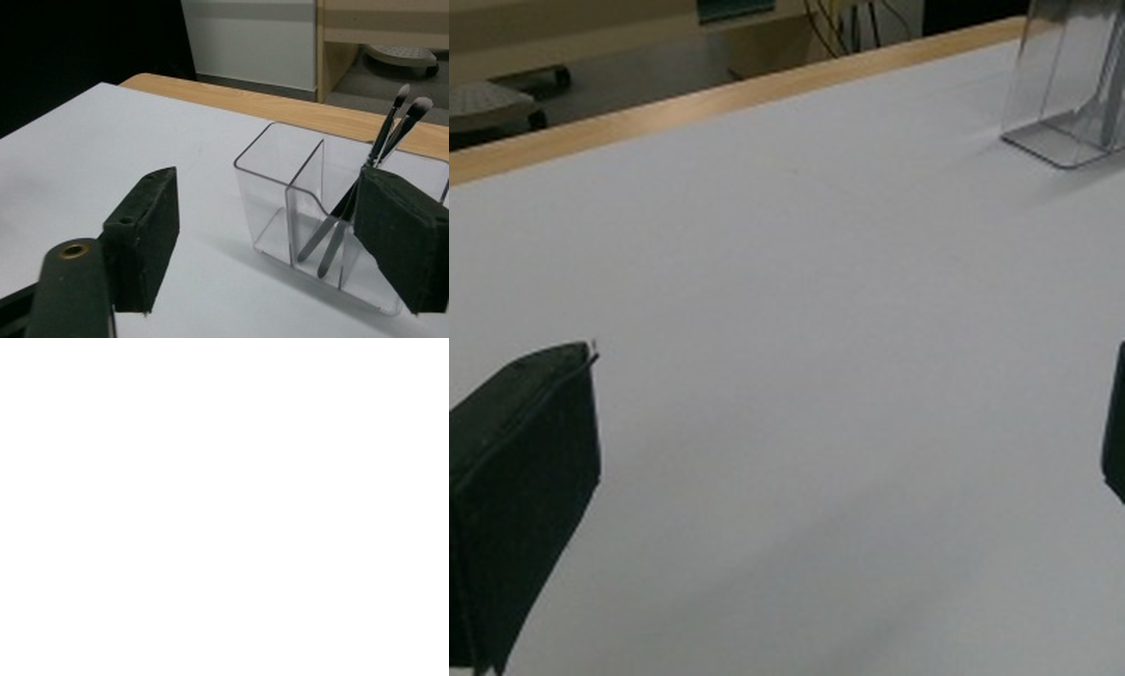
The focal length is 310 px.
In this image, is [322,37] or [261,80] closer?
[322,37]

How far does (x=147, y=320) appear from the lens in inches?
9.66

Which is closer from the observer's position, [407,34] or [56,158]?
[56,158]

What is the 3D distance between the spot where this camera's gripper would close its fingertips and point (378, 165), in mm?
123

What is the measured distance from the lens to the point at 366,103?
151.9 centimetres

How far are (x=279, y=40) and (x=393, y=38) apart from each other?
50.8 cm

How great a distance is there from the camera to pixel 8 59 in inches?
42.97

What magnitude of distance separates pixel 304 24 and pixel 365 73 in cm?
60.2

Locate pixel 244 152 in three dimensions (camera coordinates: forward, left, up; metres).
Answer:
(0.221, -0.015, 0.012)

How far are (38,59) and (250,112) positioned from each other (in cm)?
104.9

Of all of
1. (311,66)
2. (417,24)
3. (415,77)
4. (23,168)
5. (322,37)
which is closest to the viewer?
(23,168)

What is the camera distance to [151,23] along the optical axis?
1.465 metres

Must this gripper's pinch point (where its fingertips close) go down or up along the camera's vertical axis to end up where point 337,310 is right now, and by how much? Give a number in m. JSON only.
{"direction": "down", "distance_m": 0.099}

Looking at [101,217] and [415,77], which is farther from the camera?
[415,77]

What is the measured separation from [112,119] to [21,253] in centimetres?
25.7

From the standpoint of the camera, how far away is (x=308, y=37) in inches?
54.82

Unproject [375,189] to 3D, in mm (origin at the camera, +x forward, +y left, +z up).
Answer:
(86, -44, -6)

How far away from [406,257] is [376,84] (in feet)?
5.940

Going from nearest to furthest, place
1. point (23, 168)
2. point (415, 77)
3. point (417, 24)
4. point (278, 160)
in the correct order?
point (278, 160)
point (23, 168)
point (417, 24)
point (415, 77)

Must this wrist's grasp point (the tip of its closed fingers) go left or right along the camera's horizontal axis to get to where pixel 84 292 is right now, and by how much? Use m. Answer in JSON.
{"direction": "left", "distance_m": 0.039}

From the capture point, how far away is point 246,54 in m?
1.632

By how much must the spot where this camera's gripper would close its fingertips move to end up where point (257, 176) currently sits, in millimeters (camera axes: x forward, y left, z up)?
(91, -7, 1)

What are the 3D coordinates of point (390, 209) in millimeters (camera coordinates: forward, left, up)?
(78, -44, -11)

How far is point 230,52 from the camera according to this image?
1680 mm

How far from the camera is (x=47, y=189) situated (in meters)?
0.403

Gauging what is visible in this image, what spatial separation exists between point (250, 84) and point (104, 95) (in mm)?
1252

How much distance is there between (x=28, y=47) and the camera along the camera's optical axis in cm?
113.3
